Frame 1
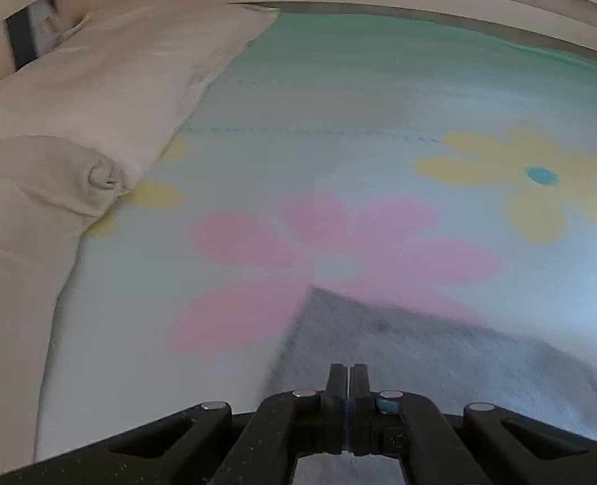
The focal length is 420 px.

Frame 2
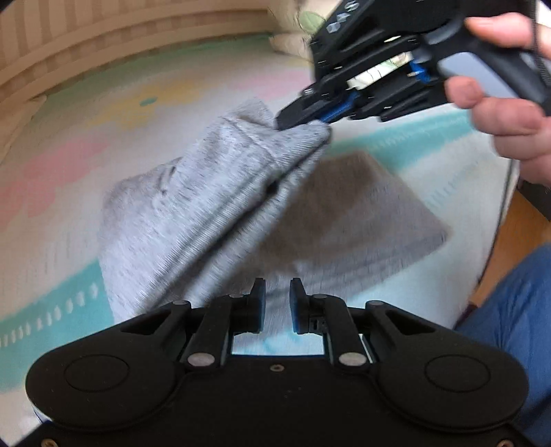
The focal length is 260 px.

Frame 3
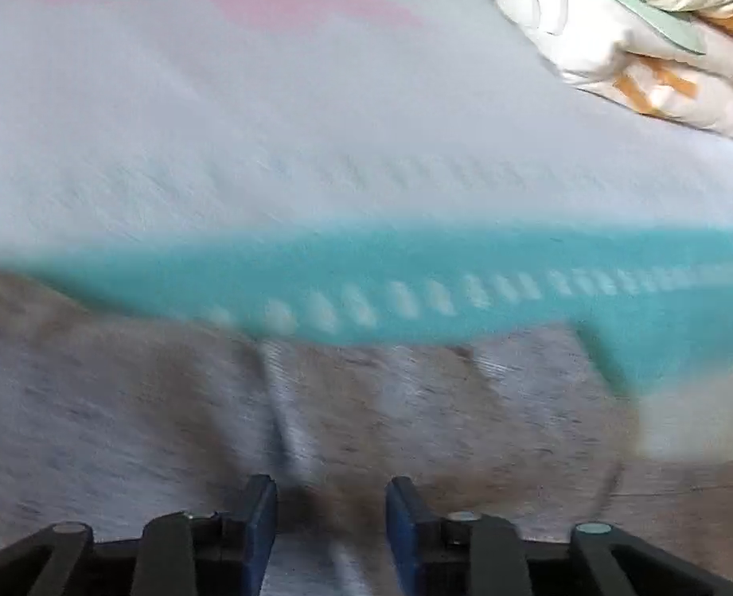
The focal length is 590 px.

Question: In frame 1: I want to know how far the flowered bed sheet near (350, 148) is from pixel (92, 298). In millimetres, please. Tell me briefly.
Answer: Best guess: 370 millimetres.

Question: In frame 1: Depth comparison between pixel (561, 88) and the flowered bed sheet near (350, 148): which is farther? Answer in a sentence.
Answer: My answer is pixel (561, 88).

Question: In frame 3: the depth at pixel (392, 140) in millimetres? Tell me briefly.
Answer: Depth: 350 millimetres.

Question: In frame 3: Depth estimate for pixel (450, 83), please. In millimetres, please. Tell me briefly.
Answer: Roughly 418 millimetres.

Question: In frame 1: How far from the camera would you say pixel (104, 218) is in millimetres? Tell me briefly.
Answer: Somewhere near 451 millimetres.

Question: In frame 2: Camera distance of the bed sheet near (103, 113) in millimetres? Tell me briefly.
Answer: Roughly 501 millimetres from the viewpoint.

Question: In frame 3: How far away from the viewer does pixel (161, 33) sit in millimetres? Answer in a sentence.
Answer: I'd say 349 millimetres.

